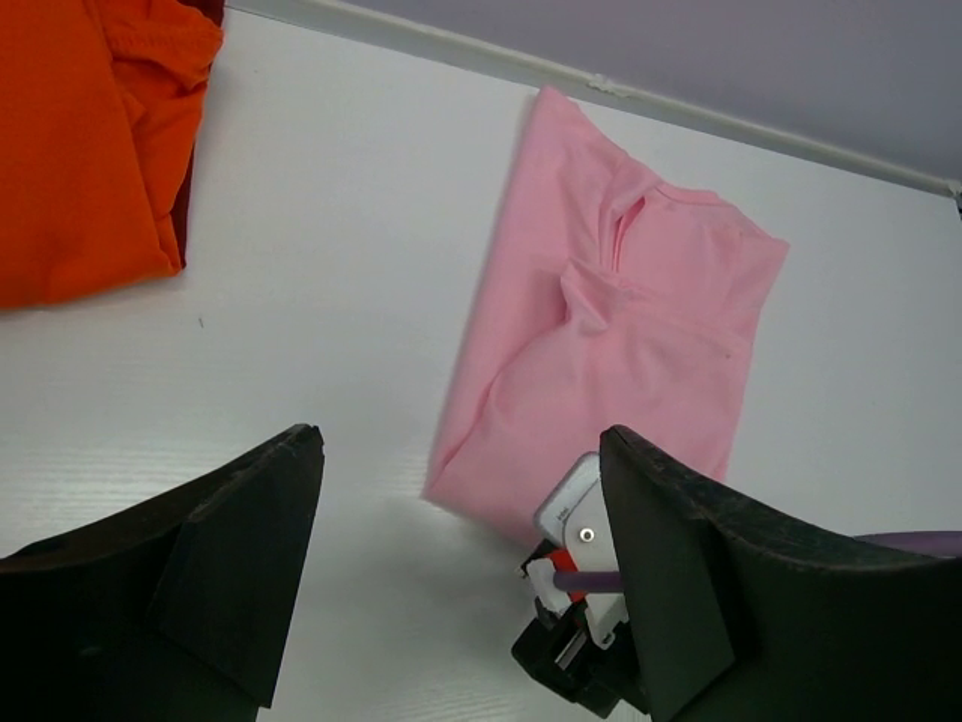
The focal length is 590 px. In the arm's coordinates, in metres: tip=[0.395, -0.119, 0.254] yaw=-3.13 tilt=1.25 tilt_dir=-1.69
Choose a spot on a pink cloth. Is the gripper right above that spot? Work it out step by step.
Pink cloth: pixel (626, 286)
Going straight down, the gripper lands at: (336, 517)
Error right in the picture: about 0.216 m
Error up in the picture: about 0.190 m
Picture right, in the arm's axes = (cos(yaw), sin(yaw)) = (cos(-3.13), sin(-3.13)) = (-1.000, -0.012)
Picture up, in the arm's axes = (-sin(yaw), cos(yaw)) = (0.012, -1.000)
Move = error right * picture right + error up * picture up = 0.216 * (-1.000, -0.012) + 0.190 * (0.012, -1.000) = (-0.214, -0.193) m
Goal = tip + move = (0.395, -0.119) + (-0.214, -0.193) = (0.181, -0.312) m
Distance to move = sqrt((-0.214)^2 + (-0.193)^2) = 0.288 m
Lined up (within 0.02 m)? 0.288 >= 0.02, so no
